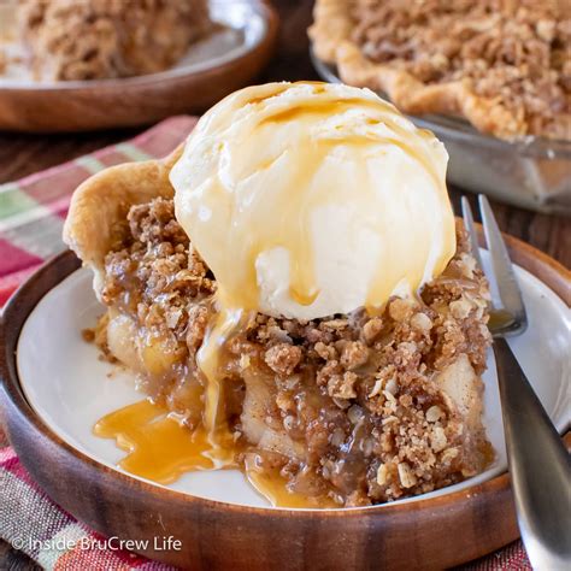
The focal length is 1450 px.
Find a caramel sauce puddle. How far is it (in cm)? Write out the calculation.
Pixel: (182, 453)
Opposite edges: (98, 422), (336, 506)
Apparent size = sqrt((336 - 98)**2 + (506 - 422)**2) = 252 px
Real size ~ 6.1 cm
Depth = focal length * real size / apparent size = 1450 * 6.1 / 252 = 35.1 cm
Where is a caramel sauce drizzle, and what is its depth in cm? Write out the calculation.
Pixel: (265, 235)
Opposite edges: (157, 477), (359, 98)
Apparent size = sqrt((359 - 157)**2 + (477 - 98)**2) = 429 px
Real size ~ 10.0 cm
Depth = focal length * real size / apparent size = 1450 * 10.0 / 429 = 33.8 cm
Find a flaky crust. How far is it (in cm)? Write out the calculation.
Pixel: (112, 207)
Opposite edges: (74, 251), (180, 146)
Apparent size = sqrt((180 - 74)**2 + (251 - 146)**2) = 149 px
Real size ~ 4.0 cm
Depth = focal length * real size / apparent size = 1450 * 4.0 / 149 = 38.9 cm
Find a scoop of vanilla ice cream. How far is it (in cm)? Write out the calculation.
Pixel: (315, 199)
Opposite edges: (172, 172), (452, 225)
Apparent size = sqrt((452 - 172)**2 + (225 - 172)**2) = 285 px
Real size ~ 6.6 cm
Depth = focal length * real size / apparent size = 1450 * 6.6 / 285 = 33.6 cm
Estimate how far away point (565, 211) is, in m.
0.504
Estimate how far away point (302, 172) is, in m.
0.328
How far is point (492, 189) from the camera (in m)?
0.508
